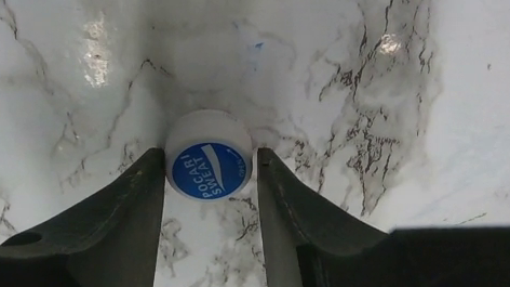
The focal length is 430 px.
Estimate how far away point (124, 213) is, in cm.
9.2
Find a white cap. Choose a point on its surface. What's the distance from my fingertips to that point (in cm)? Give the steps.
Where the fingertips would meet: at (209, 158), depth ≈ 14.9 cm
White cap: at (207, 143), depth ≈ 13.2 cm
Forward = object depth − fingertip depth = 13.2 − 14.9 = -1.7 cm
Right of the fingertips ≈ 0.0 cm
Down from the fingertips ≈ -0.7 cm
Distance = √(forward² + right² + down²) = √((-1.7)² + 0.0² + (-0.7)²) = 1.8 cm
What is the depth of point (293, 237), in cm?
7.4
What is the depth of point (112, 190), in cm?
10.5
